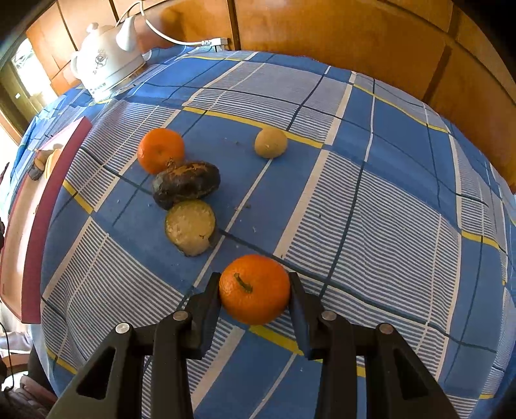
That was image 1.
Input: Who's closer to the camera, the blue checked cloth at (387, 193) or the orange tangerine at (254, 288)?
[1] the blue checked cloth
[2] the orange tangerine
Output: 2
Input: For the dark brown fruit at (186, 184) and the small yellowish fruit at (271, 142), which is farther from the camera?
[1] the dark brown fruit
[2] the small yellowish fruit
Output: 2
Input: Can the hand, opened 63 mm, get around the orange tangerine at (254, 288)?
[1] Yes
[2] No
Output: 1
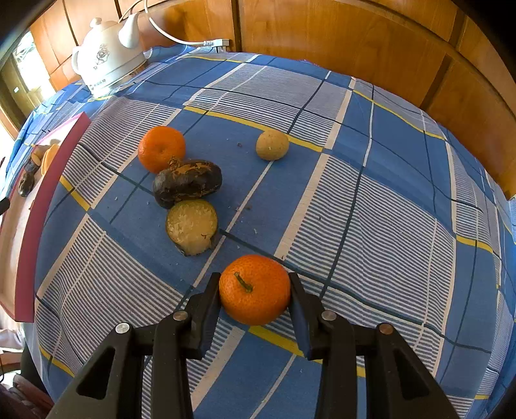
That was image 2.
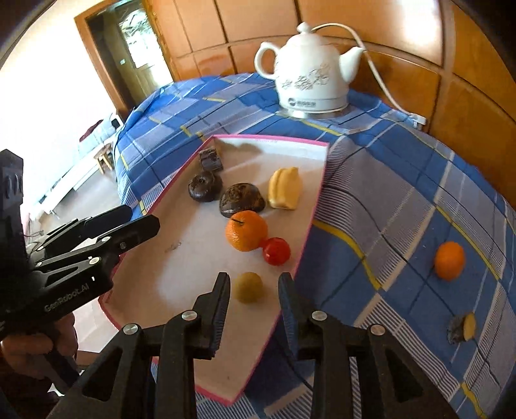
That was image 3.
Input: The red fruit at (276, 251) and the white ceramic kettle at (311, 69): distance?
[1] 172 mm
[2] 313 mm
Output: 2
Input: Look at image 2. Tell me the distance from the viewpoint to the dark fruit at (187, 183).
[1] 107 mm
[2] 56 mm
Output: 1
